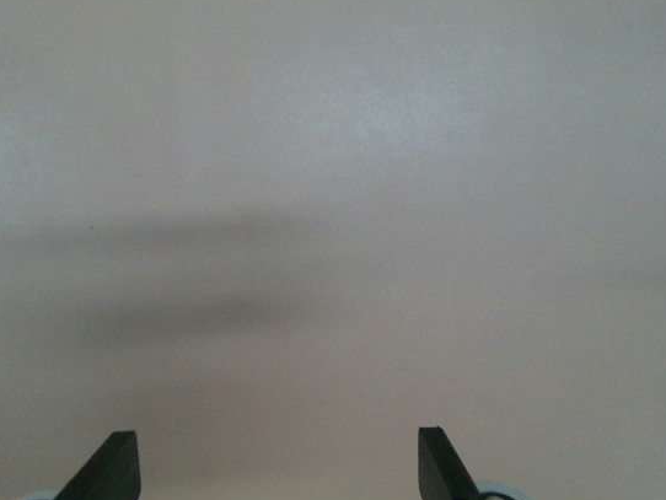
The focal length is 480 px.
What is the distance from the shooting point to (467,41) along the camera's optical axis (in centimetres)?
51.9

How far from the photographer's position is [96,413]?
586mm

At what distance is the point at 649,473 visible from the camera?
0.635 metres

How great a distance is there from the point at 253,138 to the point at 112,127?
0.158m

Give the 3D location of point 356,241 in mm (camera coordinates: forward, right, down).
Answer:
(558, 27, -10)

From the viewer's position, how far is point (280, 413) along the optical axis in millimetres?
597

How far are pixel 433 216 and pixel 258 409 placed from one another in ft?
1.056

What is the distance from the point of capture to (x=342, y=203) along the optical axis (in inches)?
21.59

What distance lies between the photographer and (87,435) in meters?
0.590

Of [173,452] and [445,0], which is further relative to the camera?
[173,452]

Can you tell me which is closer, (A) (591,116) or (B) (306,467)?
(A) (591,116)

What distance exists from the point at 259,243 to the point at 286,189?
2.77 inches

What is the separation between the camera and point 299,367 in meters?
0.586

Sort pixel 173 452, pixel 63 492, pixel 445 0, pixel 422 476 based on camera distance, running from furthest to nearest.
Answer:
pixel 173 452, pixel 445 0, pixel 422 476, pixel 63 492

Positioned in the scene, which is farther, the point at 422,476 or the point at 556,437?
the point at 556,437

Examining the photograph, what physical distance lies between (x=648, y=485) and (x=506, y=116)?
0.526 m

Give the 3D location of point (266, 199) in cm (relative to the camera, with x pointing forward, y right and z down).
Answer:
(54.4, -7.7, -5.7)

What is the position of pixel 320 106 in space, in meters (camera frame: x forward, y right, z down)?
(0.526, -0.015, -0.158)

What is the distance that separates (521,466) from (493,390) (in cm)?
12.0

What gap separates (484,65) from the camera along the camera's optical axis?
52.5 cm

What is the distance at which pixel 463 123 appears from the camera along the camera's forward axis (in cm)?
53.7

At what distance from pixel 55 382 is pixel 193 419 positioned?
17.9cm

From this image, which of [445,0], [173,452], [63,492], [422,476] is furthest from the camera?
[173,452]
